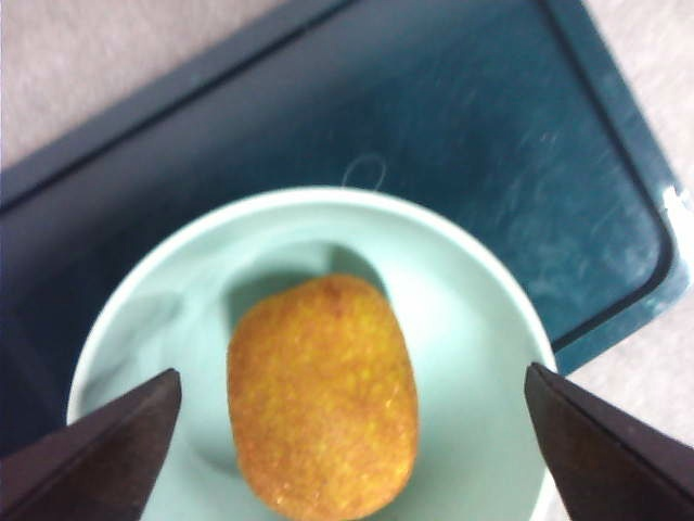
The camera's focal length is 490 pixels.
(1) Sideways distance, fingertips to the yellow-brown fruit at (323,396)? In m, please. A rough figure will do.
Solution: 0.01 m to the left
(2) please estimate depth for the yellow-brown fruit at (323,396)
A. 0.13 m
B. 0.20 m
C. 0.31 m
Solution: A. 0.13 m
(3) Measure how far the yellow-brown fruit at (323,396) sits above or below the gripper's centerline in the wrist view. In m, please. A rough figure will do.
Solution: 0.01 m down
